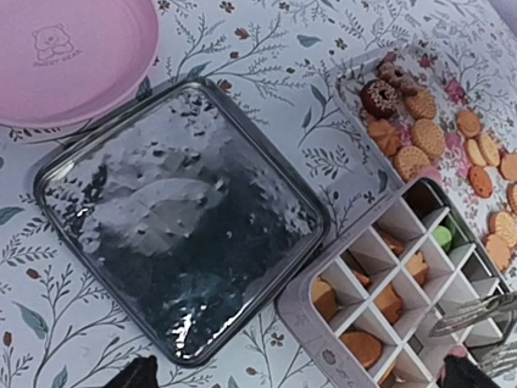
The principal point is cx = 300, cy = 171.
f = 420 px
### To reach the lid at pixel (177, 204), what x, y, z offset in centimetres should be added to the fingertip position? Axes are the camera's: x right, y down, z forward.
(-9.6, -2.6, 21.9)

